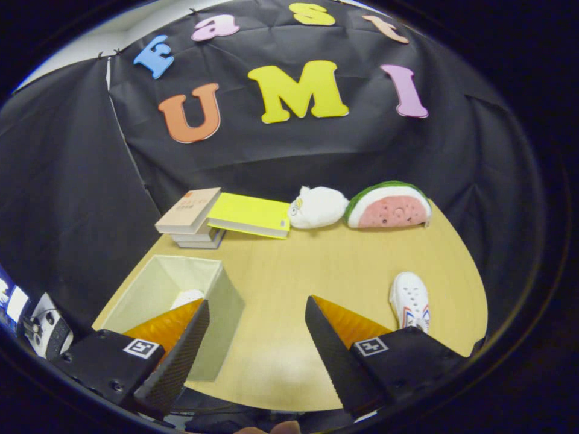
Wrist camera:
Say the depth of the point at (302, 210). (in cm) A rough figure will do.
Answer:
61 cm.
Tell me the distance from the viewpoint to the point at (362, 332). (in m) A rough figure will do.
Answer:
0.09 m.
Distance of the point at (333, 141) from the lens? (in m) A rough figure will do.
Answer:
0.74 m.
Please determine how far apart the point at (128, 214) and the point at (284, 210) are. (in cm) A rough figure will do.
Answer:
86 cm.
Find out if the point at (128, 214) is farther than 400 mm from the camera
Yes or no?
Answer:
Yes.
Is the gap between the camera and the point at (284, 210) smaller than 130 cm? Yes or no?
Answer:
Yes.
